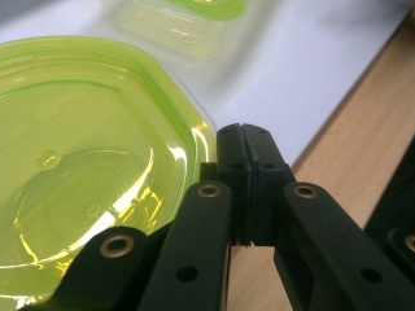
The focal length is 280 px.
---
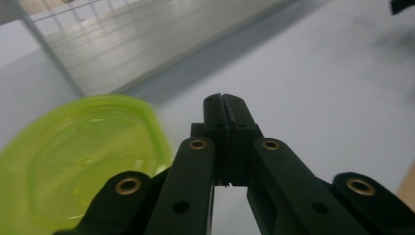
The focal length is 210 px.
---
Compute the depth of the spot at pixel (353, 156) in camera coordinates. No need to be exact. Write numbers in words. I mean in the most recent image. twenty centimetres
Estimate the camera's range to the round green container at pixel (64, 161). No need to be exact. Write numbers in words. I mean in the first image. fifteen centimetres
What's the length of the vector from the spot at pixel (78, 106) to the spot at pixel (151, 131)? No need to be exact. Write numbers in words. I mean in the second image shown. six centimetres
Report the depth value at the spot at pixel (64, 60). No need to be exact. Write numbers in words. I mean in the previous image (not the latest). eighteen centimetres
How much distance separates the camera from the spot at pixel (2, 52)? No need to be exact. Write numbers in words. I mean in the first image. seventeen centimetres
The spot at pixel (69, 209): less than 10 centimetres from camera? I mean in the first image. no
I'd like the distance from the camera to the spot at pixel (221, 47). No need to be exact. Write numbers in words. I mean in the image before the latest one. twenty-one centimetres
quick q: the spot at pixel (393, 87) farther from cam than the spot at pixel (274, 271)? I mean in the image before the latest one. yes
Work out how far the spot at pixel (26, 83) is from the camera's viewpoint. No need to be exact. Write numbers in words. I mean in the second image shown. twenty-five centimetres
